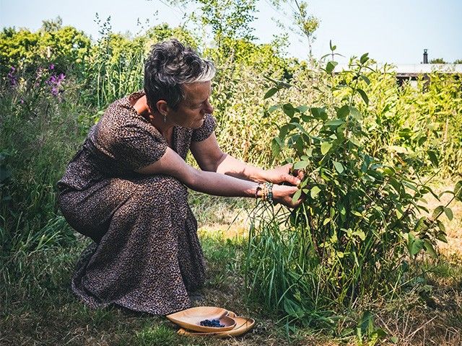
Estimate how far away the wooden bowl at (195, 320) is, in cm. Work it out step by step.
Edge pixels: (166, 317), (235, 316)
True size ≈ 30.3 cm
Size in pixels = √((235 - 166)² + (317 - 316)²) = 69 px
Focal length ≈ 610 px
Distance from the camera = focal length · true size / size in pixels = 610 · 30.3 / 69 = 267.9 cm
